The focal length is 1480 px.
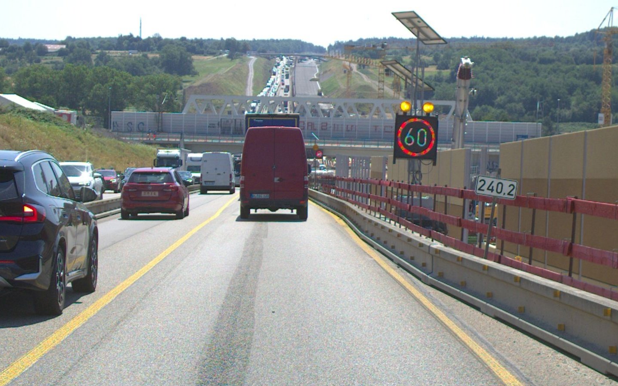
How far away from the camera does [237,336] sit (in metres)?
13.0

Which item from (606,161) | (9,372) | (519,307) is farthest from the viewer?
(606,161)

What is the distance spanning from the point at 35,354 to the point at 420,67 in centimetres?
3701

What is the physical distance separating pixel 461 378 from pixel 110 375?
2.53m

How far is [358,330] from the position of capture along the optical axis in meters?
13.6

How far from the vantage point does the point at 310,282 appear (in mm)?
19217

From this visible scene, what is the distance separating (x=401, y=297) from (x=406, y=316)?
7.49ft

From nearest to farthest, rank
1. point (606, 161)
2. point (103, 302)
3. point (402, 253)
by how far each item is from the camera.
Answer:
point (103, 302)
point (402, 253)
point (606, 161)

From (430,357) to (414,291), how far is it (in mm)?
6254

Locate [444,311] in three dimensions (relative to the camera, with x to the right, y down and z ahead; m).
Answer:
(1.42, 1.24, 15.55)

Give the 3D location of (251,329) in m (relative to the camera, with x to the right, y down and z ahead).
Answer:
(-0.53, 1.25, 13.72)

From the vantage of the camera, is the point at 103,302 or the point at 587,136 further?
the point at 587,136

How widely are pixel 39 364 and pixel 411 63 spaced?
123ft

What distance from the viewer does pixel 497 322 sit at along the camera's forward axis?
1454 centimetres

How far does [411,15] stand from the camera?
155ft

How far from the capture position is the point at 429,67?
47208 mm

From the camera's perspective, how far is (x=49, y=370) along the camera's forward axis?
1091cm

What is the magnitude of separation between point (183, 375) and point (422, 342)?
2.91 metres

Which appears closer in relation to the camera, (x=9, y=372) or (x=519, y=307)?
(x=9, y=372)

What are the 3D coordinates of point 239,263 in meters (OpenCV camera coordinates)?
(-1.07, 1.07, 22.70)

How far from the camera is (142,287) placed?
17946 mm

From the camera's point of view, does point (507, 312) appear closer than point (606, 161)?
Yes

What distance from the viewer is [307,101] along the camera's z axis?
7014 cm
